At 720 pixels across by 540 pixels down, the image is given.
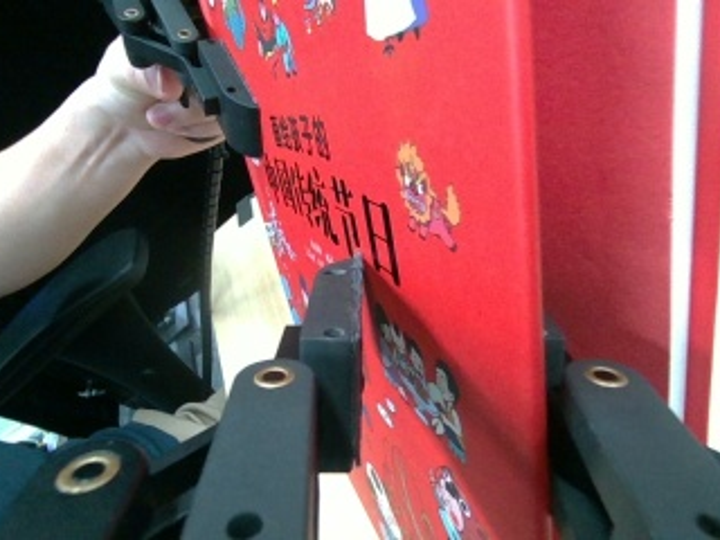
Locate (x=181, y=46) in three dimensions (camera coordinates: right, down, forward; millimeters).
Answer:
(-63, -79, 172)

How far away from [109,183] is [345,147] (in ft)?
0.922

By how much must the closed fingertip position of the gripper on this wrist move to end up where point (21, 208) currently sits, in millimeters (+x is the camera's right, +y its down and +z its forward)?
(-247, -50, 232)

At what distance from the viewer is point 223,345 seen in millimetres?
461

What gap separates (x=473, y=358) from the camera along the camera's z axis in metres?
0.074

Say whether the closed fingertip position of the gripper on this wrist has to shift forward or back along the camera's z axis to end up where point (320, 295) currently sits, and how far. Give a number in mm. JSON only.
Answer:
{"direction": "back", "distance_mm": 24}

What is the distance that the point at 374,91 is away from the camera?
0.095 metres

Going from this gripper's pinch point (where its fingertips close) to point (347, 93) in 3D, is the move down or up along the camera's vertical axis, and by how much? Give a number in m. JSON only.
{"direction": "up", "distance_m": 0.046}

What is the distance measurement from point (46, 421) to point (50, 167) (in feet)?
3.833

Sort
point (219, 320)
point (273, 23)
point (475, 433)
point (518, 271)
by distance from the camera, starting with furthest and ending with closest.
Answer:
point (219, 320) > point (273, 23) > point (475, 433) > point (518, 271)

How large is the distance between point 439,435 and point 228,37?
159 mm

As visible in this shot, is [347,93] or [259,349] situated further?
[259,349]

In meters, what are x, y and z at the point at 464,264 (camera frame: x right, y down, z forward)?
(0.015, -0.001, 0.068)

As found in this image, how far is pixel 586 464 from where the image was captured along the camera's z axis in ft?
0.203

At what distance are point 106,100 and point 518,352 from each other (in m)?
0.289

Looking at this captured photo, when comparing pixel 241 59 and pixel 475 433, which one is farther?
pixel 241 59

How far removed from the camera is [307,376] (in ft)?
0.229

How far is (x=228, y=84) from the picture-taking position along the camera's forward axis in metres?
0.165

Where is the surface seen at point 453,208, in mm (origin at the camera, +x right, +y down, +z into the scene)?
(13, -8, 67)

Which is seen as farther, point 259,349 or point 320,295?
point 259,349

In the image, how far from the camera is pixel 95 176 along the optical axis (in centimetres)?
33.1

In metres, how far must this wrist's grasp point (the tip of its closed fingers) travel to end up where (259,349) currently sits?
0.338

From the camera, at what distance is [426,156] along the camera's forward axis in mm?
74

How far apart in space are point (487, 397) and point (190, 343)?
176.2 centimetres

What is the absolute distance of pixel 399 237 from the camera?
0.084m

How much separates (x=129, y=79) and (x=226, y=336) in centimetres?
27.7

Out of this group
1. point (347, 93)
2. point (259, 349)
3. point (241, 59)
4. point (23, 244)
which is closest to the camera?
point (347, 93)
